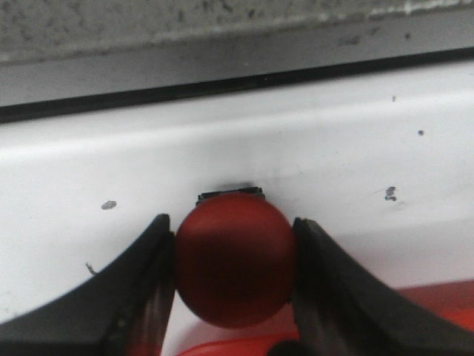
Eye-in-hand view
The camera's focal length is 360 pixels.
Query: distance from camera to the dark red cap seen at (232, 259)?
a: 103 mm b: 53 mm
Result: a
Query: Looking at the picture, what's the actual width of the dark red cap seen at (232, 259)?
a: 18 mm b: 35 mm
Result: b
